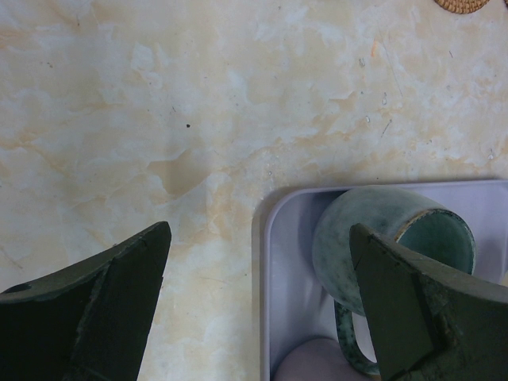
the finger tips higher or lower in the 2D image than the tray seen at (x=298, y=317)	Higher.
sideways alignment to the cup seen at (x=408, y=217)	0.087 meters to the right.
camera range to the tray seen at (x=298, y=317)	0.260 meters.
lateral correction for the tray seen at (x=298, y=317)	Right.
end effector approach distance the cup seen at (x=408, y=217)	0.023 meters.
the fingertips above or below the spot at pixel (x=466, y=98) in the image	Below.
